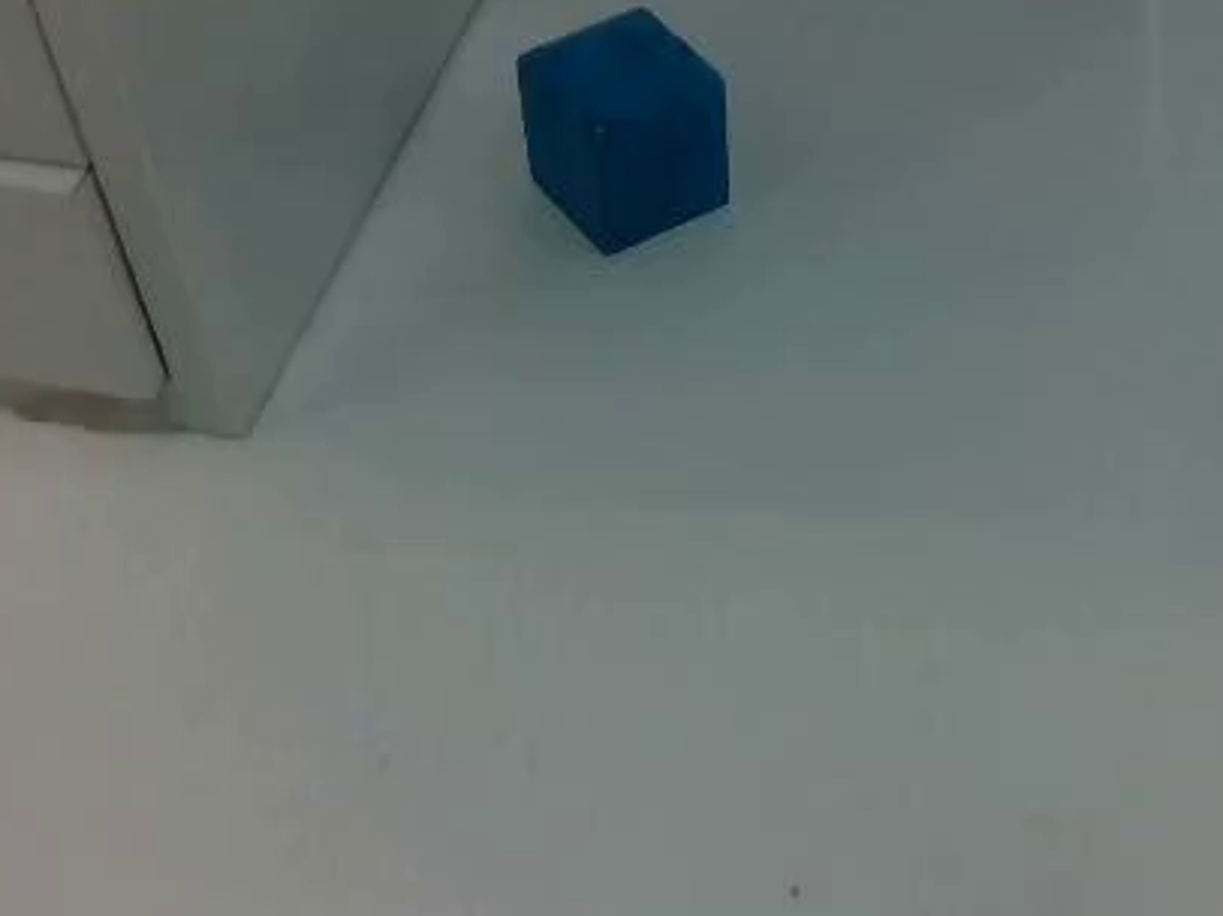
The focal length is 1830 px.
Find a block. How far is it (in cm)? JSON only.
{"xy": [628, 131], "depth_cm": 57.4}
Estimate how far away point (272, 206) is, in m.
0.550
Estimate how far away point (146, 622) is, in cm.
50.8
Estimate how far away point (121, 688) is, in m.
0.493
